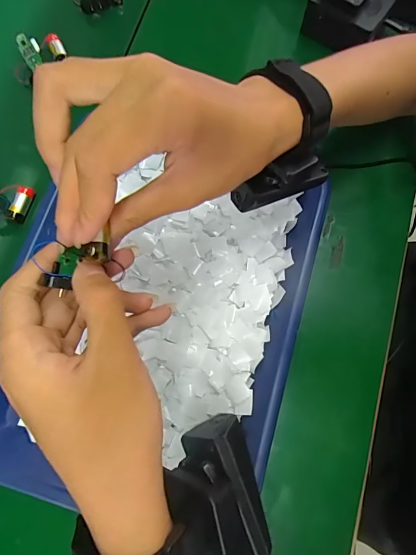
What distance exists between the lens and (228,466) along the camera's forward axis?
0.639ft

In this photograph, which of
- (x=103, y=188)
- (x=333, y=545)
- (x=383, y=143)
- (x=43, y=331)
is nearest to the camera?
(x=103, y=188)

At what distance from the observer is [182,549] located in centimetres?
16.9

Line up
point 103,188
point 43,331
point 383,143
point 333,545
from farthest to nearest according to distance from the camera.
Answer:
point 383,143 > point 333,545 > point 43,331 > point 103,188

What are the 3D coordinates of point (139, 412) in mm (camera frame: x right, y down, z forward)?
(-31, 61, 172)

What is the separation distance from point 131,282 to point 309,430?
0.207 metres

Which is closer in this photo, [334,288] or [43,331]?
[43,331]

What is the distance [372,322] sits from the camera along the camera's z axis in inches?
13.67

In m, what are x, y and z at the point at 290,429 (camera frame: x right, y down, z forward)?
(0.073, 0.133, 0.327)

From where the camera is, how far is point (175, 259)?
0.334 meters

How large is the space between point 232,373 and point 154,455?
0.502ft

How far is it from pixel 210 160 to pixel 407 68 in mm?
211

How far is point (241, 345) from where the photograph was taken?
32.0 centimetres

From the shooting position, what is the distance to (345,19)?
0.347 m

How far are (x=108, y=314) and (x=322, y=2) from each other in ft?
1.233

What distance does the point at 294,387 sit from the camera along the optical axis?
335 mm

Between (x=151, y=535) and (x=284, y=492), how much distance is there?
185 mm

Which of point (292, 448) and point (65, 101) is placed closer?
point (65, 101)

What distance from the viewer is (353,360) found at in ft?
1.126

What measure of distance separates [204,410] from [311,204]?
206 millimetres

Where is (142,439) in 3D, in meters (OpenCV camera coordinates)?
(-0.029, 0.072, 0.169)

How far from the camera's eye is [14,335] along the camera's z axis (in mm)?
171

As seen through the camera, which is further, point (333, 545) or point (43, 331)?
point (333, 545)
